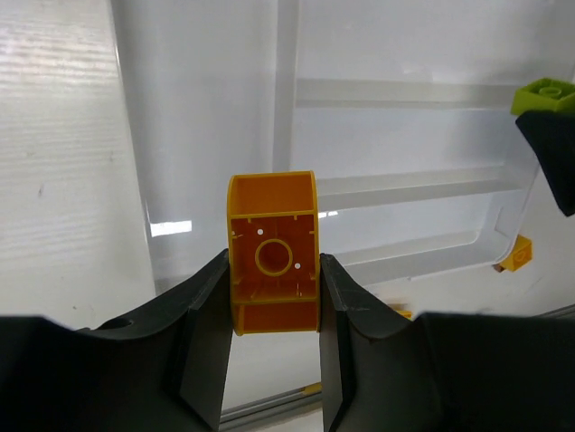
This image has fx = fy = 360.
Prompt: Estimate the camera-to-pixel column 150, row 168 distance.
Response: around 10.0 in

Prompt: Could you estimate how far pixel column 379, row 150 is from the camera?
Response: around 12.5 in

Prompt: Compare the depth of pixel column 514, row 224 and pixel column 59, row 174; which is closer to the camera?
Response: pixel column 59, row 174

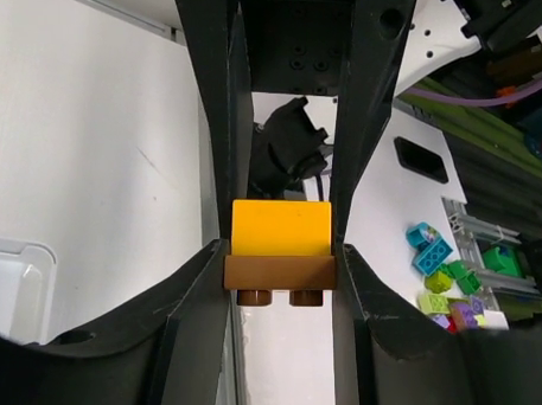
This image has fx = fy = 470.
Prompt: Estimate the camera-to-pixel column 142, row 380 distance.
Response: around 2.7 in

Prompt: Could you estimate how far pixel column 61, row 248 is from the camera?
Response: around 18.4 in

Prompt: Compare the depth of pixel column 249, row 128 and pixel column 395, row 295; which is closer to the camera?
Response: pixel column 395, row 295

